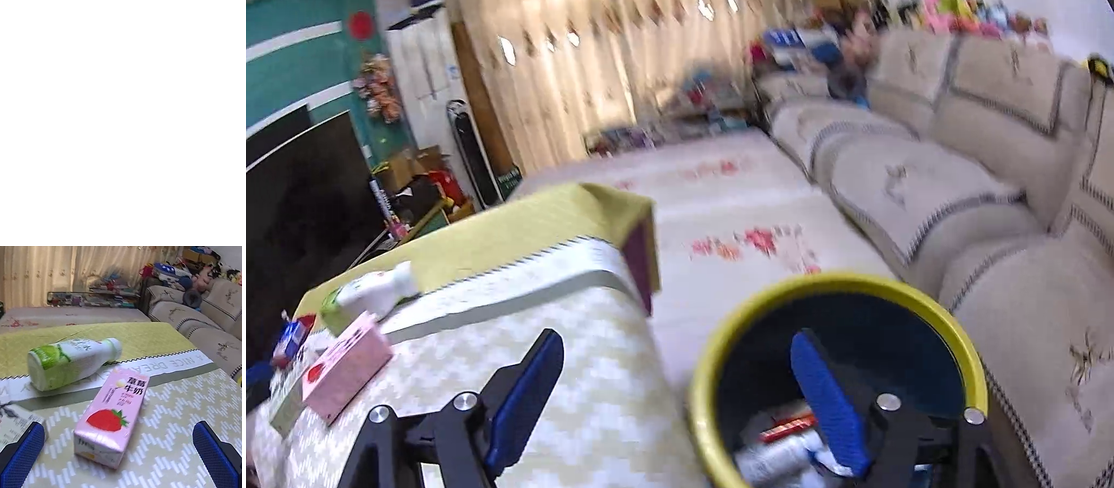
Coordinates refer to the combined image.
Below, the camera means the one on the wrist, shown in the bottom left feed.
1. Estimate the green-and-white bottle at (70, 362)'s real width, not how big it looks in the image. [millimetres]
Approximately 60 mm
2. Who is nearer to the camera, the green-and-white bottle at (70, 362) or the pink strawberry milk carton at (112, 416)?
The pink strawberry milk carton
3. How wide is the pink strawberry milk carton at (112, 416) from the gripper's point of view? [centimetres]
Approximately 4.9 cm
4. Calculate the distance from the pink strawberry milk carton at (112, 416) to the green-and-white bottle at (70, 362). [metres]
Approximately 0.096 m
